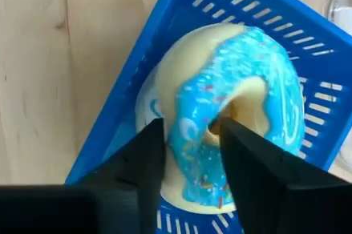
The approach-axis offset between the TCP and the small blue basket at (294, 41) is 4.7cm.
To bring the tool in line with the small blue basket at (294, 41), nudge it right.
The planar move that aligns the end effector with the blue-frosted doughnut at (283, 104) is 3.4cm to the right and 1.3cm up.
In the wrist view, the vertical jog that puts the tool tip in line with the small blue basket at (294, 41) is 2.9cm up.
